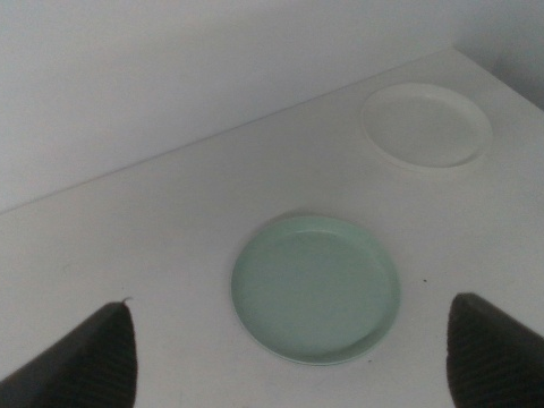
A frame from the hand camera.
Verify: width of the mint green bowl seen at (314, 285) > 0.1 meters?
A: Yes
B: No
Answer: A: Yes
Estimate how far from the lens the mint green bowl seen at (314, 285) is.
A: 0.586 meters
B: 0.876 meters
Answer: A: 0.586 meters
